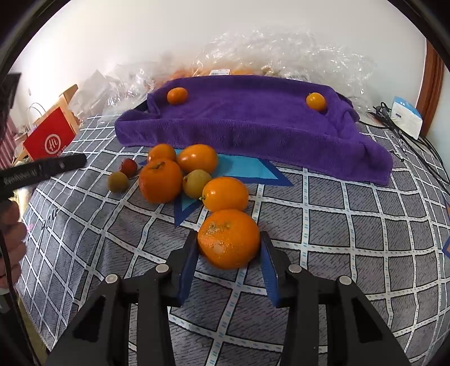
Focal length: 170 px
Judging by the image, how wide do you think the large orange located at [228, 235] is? 38mm.
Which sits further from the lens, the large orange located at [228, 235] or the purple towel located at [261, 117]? The purple towel.
